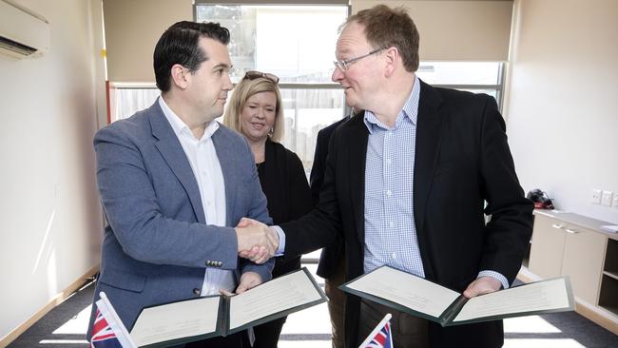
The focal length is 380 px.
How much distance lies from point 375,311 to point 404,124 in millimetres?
687

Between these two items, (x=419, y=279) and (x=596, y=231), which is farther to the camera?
(x=596, y=231)

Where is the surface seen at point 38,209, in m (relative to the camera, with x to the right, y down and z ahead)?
(-2.35, 0.31, 3.33)

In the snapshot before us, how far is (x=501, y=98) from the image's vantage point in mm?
5066

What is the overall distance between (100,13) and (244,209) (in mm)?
4208

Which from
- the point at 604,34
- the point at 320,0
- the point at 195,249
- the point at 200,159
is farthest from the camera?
the point at 320,0

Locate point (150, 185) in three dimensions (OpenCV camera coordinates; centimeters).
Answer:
(-48, 4, 115)

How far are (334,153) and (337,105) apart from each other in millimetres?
3400

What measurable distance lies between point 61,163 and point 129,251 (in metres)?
3.24

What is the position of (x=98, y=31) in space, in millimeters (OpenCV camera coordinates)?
(-2462, -1662, 4469)

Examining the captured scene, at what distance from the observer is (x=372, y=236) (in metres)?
1.41

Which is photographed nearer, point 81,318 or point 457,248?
point 457,248

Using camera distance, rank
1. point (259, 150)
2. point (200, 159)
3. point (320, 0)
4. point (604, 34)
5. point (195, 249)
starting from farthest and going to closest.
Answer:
point (320, 0), point (604, 34), point (259, 150), point (200, 159), point (195, 249)

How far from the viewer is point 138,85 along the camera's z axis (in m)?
4.79

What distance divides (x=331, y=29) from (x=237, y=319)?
4392 millimetres

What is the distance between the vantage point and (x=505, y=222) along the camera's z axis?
1.28 metres

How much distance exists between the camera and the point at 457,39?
462 cm

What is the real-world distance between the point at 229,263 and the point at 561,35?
450 centimetres

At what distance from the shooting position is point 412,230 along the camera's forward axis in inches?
51.9

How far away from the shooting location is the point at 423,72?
4.88 metres

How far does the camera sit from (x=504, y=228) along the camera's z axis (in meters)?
1.27

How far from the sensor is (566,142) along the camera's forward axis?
3994 mm

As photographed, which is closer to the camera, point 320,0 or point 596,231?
point 596,231
